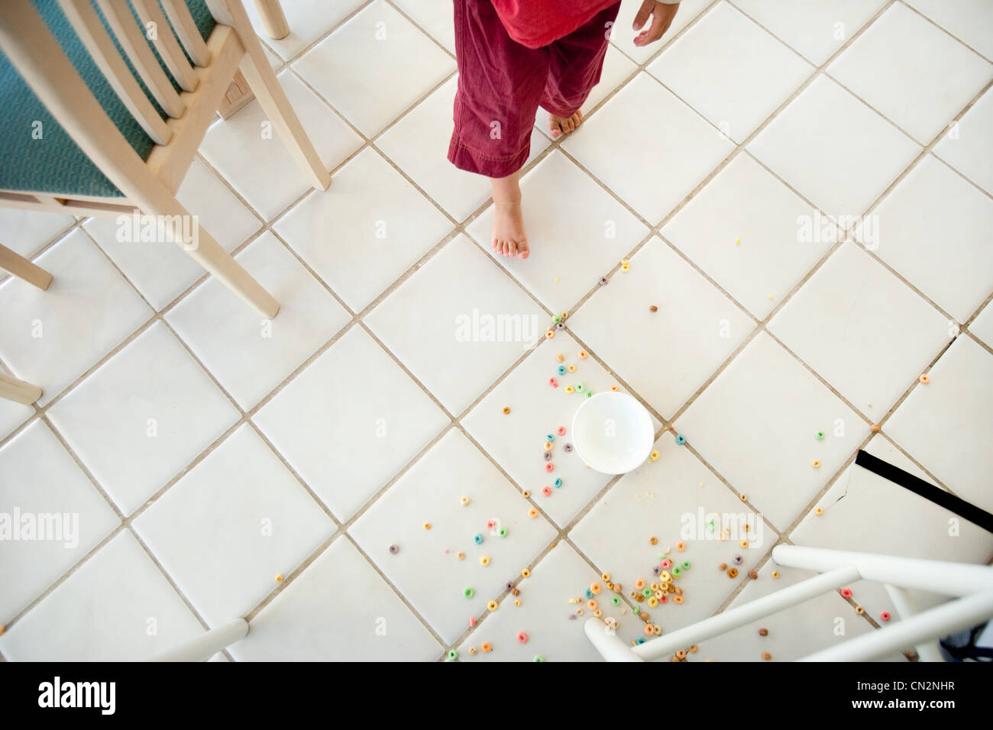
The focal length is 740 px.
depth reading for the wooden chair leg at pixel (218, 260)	124 cm
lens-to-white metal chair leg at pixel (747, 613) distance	108 cm
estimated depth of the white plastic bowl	139 cm
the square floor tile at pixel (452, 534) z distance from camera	134 cm
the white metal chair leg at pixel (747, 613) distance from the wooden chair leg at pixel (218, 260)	100 cm
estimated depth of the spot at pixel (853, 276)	151 cm
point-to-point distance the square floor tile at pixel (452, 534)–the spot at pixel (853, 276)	96 cm
